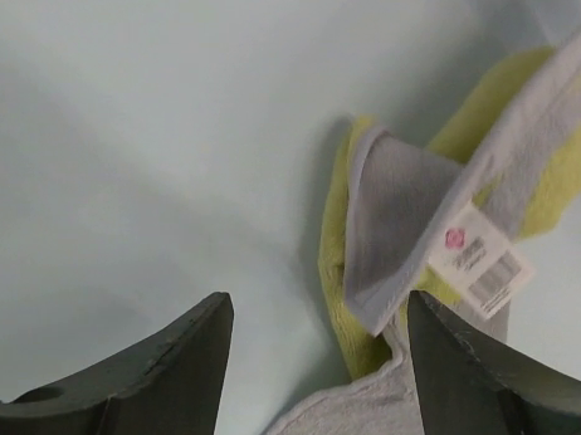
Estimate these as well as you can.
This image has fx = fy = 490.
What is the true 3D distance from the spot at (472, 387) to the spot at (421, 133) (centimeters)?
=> 18.4
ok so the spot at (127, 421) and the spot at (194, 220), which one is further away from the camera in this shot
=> spot at (194, 220)
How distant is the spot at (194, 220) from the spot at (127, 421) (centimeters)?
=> 13.3
